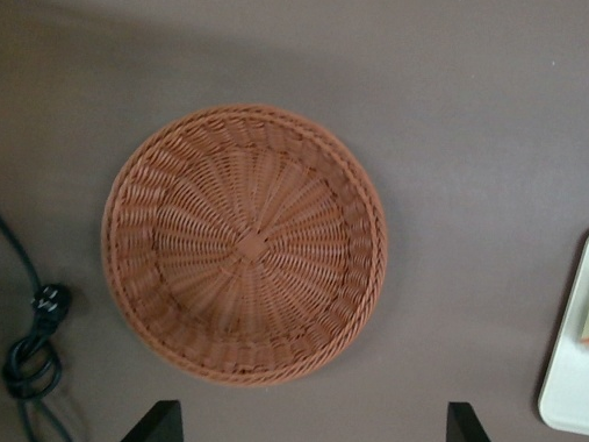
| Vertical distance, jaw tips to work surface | 366 millimeters |
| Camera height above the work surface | 521 millimeters |
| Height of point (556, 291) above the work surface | 0 millimeters |
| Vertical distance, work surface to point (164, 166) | 32 millimeters |
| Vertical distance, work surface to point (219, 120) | 51 millimeters |
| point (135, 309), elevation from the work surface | 46 millimeters |
